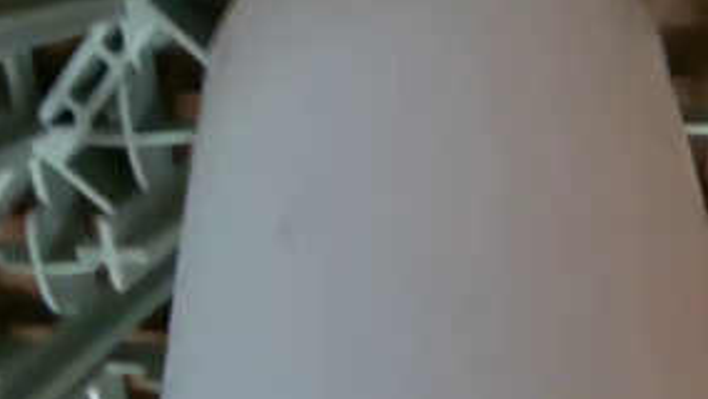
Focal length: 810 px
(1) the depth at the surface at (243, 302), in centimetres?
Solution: 7.9cm.
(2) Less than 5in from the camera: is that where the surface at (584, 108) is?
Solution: Yes.
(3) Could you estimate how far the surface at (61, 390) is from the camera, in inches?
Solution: 7.2in.
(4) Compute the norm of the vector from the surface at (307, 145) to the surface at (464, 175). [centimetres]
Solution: 1.7cm.
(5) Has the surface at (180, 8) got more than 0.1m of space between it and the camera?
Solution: Yes.
